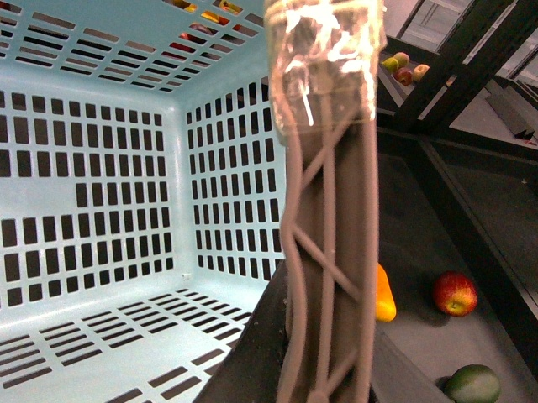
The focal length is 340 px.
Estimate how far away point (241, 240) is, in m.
0.310
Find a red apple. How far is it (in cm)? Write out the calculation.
Position in the image: (455, 291)
Edge pixels: (433, 293), (476, 293)
Span in the image = 476 − 433 = 43 px
Actual span ≈ 8.1 cm
Distance = focal length × actual span / span in the image = 340 × 8.1 / 43 = 64.0 cm
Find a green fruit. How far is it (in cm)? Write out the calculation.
Position in the image: (475, 384)
Edge pixels: (446, 383), (499, 383)
Span in the image = 499 − 446 = 53 px
Actual span ≈ 8.2 cm
Distance = focal length × actual span / span in the image = 340 × 8.2 / 53 = 52.6 cm
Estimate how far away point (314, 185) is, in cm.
7.1
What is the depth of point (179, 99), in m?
0.335
